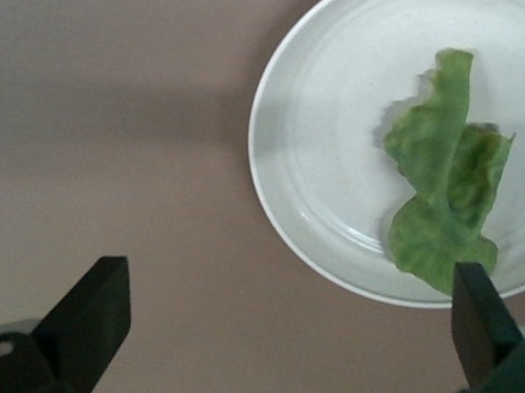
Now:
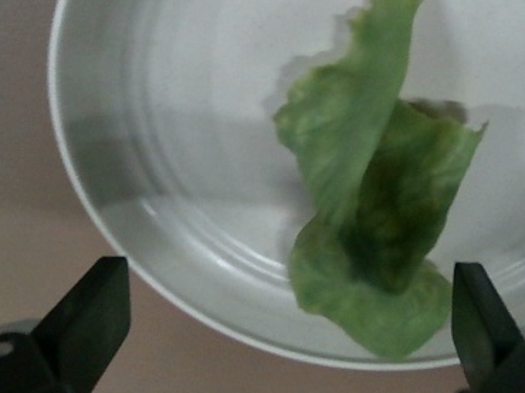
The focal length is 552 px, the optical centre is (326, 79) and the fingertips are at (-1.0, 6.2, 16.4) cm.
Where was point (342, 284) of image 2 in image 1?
[431, 243]
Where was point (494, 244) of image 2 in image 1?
out of view
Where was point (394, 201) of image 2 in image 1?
[465, 182]
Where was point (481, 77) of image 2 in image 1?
[507, 106]
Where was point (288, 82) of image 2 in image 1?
[391, 117]
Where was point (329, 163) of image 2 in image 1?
[427, 163]
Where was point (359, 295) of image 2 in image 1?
[441, 250]
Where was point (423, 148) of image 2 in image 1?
[479, 150]
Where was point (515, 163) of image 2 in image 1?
out of view
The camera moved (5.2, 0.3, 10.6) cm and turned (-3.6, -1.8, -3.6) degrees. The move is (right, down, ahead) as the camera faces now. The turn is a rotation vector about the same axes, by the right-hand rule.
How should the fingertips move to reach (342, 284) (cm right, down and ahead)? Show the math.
In image 1: (431, 243)
Lens distortion: small
Corrected for the turn = (431, 243) rotated by (3.6, 1.8, 3.6) degrees = (438, 213)
Disparity in x = 438 − 342 = 96 px
Pixels from centre = 438 − 326 = 112 px
Depth = (focal length × move right − pixels from centre × move ahead) ÷ disparity = (552 × 5.2 − 112 × 10.6) ÷ 96 = (2870.4 − 1187.2) ÷ 96 = 1683.2 ÷ 96 = 17.5 cm
Right of the camera = (x − centre x) × depth ÷ focal length = (342 − 326) × 17.5 ÷ 552 = 0.5 cm
Down from the camera = (y − centre y) × depth ÷ focal length = (284 − 79) × 17.5 ÷ 552 = 6.5 cm
From the fingertips = (right, down, depth) − fingertips = (0.5, 6.5, 17.5) − (-1.0, 6.2, 16.4) = (1.5, 0.3, 1.1) cm
Would the fingertips close on that exact spot? maybe
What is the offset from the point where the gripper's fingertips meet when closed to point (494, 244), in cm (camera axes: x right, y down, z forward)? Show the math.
In image 1: out of view, so can't triangulate
Estimated depth ≈ 20.2 cm
Right of the camera = (x − centre x) × depth ÷ focal length = (494 − 326) × 20.2 ÷ 552 = 6.1 cm
Down from the camera = (y − centre y) × depth ÷ focal length = (244 − 79) × 20.2 ÷ 552 = 6.0 cm
From the fingertips = (right, down, depth) − fingertips = (6.1, 6.0, 20.2) − (-1.0, 6.2, 16.4) = (7.1, -0.2, 3.8) cm
Would the fingertips close on that exact spot? no
